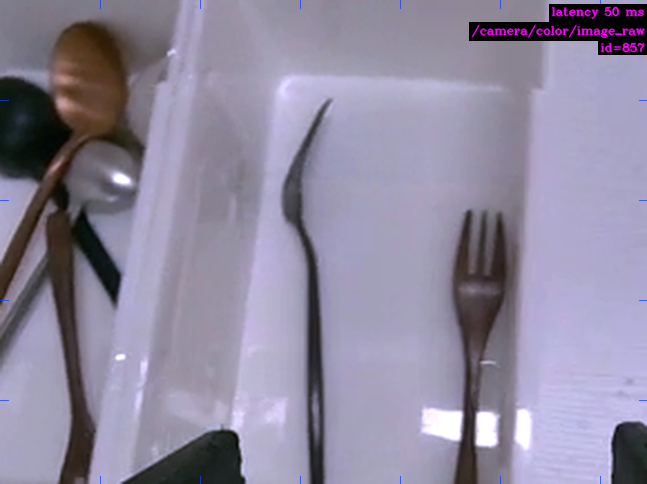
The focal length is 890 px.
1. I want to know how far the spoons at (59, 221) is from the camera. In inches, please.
17.0 inches
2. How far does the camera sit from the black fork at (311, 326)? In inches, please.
15.8 inches
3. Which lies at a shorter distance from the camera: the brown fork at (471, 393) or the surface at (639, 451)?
the surface at (639, 451)
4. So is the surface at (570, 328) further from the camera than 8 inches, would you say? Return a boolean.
true
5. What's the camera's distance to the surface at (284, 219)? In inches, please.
16.8 inches
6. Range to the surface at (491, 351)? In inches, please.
15.1 inches
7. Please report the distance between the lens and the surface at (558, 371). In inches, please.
14.9 inches
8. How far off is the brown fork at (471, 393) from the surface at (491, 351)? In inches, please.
0.8 inches
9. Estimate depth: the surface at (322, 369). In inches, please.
15.6 inches
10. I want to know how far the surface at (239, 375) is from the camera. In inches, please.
15.9 inches
